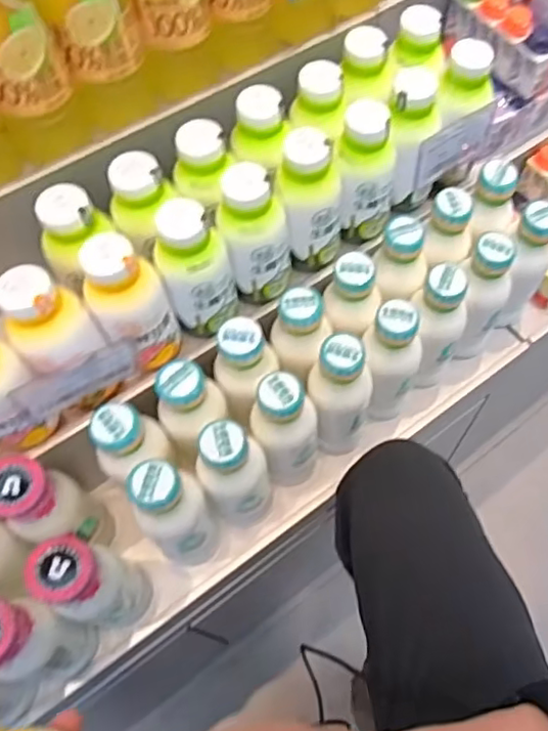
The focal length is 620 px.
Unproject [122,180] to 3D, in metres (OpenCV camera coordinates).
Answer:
(-0.120, -0.149, 0.535)

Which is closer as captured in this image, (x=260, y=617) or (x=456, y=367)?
(x=456, y=367)

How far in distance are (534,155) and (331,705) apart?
33.22 inches

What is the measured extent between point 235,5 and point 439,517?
49.0 cm

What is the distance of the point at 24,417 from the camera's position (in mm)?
521

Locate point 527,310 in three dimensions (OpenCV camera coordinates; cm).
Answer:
(31.8, -6.8, 75.1)

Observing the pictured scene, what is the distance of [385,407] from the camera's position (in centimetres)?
65.3

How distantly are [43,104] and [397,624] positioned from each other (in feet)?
1.694

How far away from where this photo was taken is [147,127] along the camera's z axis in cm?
59.7

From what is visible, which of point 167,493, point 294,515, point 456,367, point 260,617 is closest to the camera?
point 167,493

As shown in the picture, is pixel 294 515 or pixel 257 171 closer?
pixel 257 171

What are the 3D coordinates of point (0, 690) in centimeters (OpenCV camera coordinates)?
(-22.0, 26.7, 53.6)

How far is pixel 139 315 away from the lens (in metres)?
0.533

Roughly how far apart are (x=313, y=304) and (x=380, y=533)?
215 mm

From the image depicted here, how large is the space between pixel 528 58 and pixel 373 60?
18.6 centimetres

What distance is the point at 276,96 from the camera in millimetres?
566

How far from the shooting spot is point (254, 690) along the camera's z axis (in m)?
1.052

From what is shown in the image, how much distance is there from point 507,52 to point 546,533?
1.020 metres

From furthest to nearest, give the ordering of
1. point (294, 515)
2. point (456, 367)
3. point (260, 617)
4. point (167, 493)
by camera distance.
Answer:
1. point (260, 617)
2. point (456, 367)
3. point (294, 515)
4. point (167, 493)

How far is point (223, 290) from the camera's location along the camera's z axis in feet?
1.860

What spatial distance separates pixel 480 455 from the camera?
4.440 feet

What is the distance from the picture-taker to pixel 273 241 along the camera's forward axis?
56.6 centimetres
